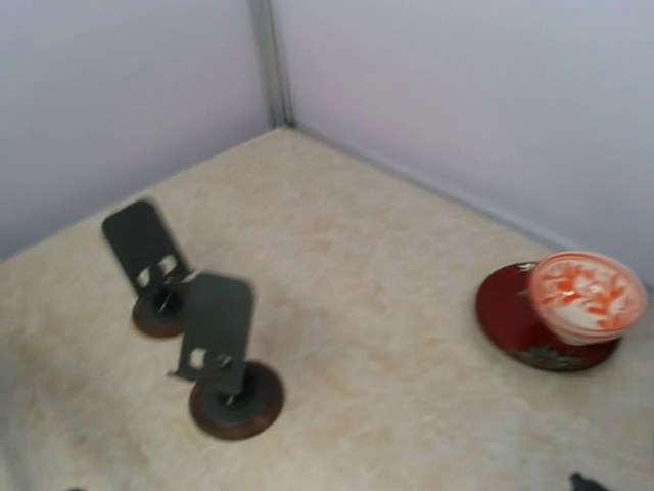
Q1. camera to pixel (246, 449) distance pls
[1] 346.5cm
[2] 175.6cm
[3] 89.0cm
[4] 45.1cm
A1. [4] 45.1cm

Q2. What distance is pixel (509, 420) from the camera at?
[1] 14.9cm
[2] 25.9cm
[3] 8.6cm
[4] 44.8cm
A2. [4] 44.8cm

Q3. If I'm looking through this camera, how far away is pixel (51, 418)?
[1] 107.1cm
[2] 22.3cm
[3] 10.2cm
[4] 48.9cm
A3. [4] 48.9cm

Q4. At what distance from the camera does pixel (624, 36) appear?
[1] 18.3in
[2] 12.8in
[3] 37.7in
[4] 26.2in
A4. [1] 18.3in

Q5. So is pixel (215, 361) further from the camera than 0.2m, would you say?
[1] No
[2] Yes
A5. [2] Yes

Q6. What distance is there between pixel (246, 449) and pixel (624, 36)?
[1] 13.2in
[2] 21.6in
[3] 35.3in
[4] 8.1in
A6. [2] 21.6in

